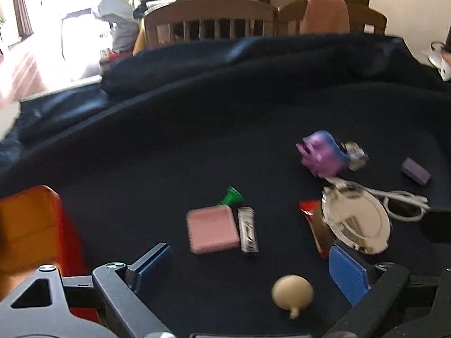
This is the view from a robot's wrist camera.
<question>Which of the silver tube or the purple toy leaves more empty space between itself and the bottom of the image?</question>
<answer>the purple toy</answer>
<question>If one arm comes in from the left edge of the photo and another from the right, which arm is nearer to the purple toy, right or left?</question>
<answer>right</answer>
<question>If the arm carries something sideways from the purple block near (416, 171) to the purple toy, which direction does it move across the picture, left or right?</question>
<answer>left</answer>
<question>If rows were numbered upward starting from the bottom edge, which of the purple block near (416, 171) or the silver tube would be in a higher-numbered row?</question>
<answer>the purple block</answer>
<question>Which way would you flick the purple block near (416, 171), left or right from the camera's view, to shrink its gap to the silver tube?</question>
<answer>left</answer>
